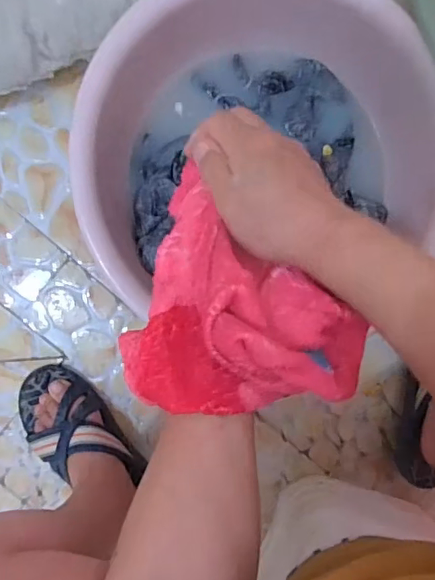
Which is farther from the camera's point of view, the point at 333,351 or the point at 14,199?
the point at 14,199

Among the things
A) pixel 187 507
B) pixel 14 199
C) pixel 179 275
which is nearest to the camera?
pixel 187 507

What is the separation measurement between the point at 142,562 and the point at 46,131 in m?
0.55

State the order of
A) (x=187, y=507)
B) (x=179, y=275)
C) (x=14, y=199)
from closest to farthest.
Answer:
(x=187, y=507) < (x=179, y=275) < (x=14, y=199)

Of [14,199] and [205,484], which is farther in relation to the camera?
[14,199]

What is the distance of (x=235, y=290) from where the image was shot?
1.009 ft

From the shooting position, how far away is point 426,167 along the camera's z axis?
22.34 inches

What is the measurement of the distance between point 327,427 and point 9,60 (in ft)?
1.95

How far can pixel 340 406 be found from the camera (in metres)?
0.71

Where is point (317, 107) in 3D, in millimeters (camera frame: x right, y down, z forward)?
(123, -217, 643)

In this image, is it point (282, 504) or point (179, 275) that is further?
point (282, 504)

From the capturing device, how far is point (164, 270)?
1.205ft

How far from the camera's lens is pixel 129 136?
2.024ft

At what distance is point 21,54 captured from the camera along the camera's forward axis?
23.67 inches

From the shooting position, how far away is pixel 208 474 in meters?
0.32

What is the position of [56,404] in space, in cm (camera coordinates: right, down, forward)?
(-20.5, 15.0, 65.8)

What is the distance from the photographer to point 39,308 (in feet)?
2.23

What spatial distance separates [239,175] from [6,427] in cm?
53.2

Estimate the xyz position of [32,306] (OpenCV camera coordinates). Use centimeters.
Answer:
(-23.8, 2.5, 67.8)

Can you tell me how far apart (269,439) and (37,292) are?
367 millimetres

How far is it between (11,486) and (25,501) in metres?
0.03

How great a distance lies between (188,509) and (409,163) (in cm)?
47.1

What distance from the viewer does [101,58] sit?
0.52 metres
